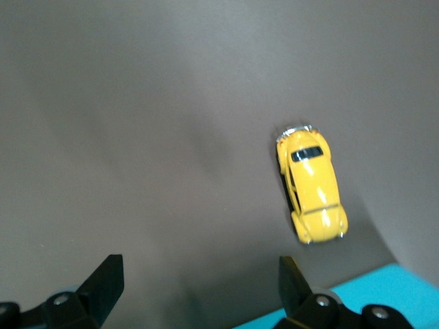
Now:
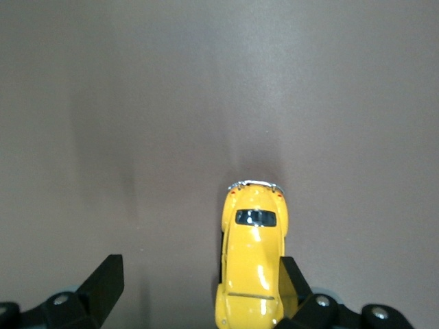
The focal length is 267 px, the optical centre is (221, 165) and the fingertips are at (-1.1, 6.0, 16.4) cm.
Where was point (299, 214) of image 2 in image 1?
[335, 142]
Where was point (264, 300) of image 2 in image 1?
[332, 208]
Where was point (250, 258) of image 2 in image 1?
[312, 182]
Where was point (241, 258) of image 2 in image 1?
[306, 185]
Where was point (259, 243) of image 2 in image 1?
[316, 170]
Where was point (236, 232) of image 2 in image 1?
[296, 168]
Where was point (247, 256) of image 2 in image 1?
[310, 181]
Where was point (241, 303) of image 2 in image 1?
[315, 217]
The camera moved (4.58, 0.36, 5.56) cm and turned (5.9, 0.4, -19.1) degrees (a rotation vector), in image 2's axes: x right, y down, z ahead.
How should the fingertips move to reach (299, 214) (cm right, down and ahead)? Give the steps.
In image 1: (335, 142)
Lens distortion: small
Without the rotation = (335, 142) rotated by (-5.9, -0.4, 19.1) degrees = (330, 207)
Disparity in x = 330 - 299 = 31 px
Pixels from centre = 330 - 221 = 109 px
Depth = (focal length * move right - pixels from centre * move ahead) / disparity = (267 * 4.58 - 109 * 5.56) / 31 = (1222.86 - 606.04) / 31 = 616.82 / 31 = 19.9 cm
Right of the camera = (x - centre x) * depth / focal length = (299 - 221) * 19.9 / 267 = 5.8 cm
Down from the camera = (y - centre y) * depth / focal length = (214 - 165) * 19.9 / 267 = 3.7 cm
From the fingertips = (right, down, depth) - fingertips = (5.8, 3.7, 19.9) - (-1.1, 6.0, 16.4) = (6.9, -2.3, 3.5) cm
Is that point where the fingertips would close? no
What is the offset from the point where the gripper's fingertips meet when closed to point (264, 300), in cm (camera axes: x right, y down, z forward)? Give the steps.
In image 1: (332, 208)
Lens distortion: small
Without the rotation = (332, 208) rotated by (-5.9, -0.4, 19.1) degrees = (308, 271)
Disparity in x = 308 - 264 = 44 px
Pixels from centre = 308 - 221 = 87 px
Depth = (focal length * move right - pixels from centre * move ahead) / disparity = (267 * 4.58 - 87 * 5.56) / 44 = (1222.86 - 483.72) / 44 = 739.14 / 44 = 16.8 cm
Right of the camera ≈ 2.7 cm
Down from the camera ≈ 8.7 cm
From the fingertips = (right, down, depth) - fingertips = (2.7, 8.7, 16.8) - (-1.1, 6.0, 16.4) = (3.8, 2.7, 0.4) cm
Is that point where the fingertips would close? no
